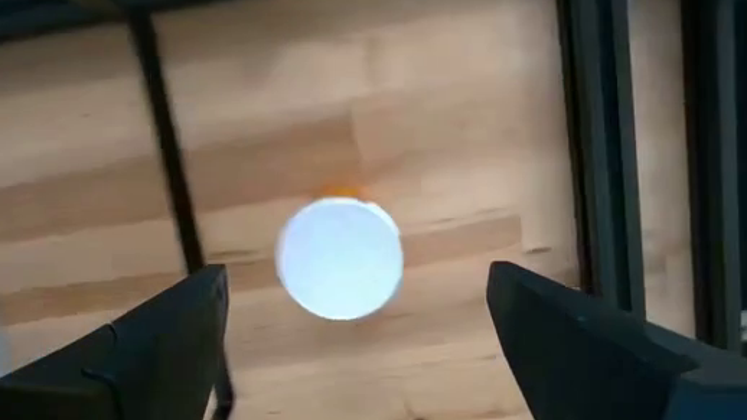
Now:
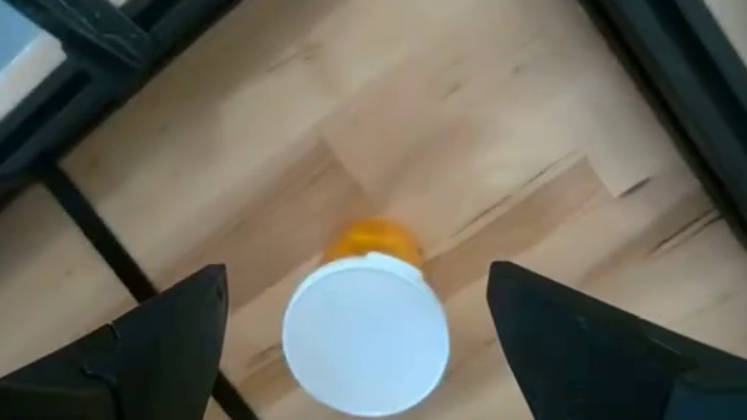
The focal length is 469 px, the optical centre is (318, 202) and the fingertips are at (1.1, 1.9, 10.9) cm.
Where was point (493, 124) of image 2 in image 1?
[471, 162]
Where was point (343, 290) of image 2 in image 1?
[340, 222]
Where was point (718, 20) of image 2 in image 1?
[637, 164]
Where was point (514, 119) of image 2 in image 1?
[486, 165]
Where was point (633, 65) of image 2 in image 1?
[578, 170]
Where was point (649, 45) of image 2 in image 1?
[594, 160]
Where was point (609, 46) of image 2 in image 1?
[569, 149]
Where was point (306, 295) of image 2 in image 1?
[308, 216]
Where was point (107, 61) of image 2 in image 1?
out of view
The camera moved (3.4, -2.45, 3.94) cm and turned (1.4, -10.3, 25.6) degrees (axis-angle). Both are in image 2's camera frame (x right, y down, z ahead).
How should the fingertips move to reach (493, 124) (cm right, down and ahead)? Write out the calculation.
In image 1: (471, 162)
Lens distortion: small
Corrected for the turn = (471, 162) rotated by (-1.4, 10.3, -25.6) degrees = (534, 85)
Parallax in x = 534 - 493 = 41 px
Pixels from centre = 534 - 318 = 216 px
Depth = (focal length * move right - pixels from centre * move ahead) / parallax = (469 * 3.4 - 216 * 3.94) / 41 = (1594.6 - 851.04) / 41 = 743.56 / 41 = 18.1 cm
Right of the camera = (x - centre x) * depth / focal length = (493 - 318) * 18.1 / 469 = 6.8 cm
Down from the camera = (y - centre y) * depth / focal length = (124 - 202) * 18.1 / 469 = -3.0 cm
Offset = (right, down, depth) - fingertips = (6.8, -3.0, 18.1) - (1.1, 1.9, 10.9) = (5.7, -4.9, 7.2) cm
Would the fingertips close on that exact spot? no
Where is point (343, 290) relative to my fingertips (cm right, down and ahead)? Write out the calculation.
In image 1: (340, 222)
Lens distortion: small
Corrected for the turn = (340, 222) rotated by (-1.4, 10.3, -25.6) degrees = (433, 203)
Parallax in x = 433 - 343 = 90 px
Pixels from centre = 433 - 318 = 115 px
Depth = (focal length * move right - pixels from centre * move ahead) / parallax = (469 * 3.4 - 115 * 3.94) / 90 = (1594.6 - 453.1) / 90 = 1141.5 / 90 = 12.7 cm
Right of the camera = (x - centre x) * depth / focal length = (343 - 318) * 12.7 / 469 = 0.7 cm
Down from the camera = (y - centre y) * depth / focal length = (290 - 202) * 12.7 / 469 = 2.4 cm
Offset = (right, down, depth) - fingertips = (0.7, 2.4, 12.7) - (1.1, 1.9, 10.9) = (-0.4, 0.5, 1.8) cm
Would the fingertips close on that exact spot? maybe
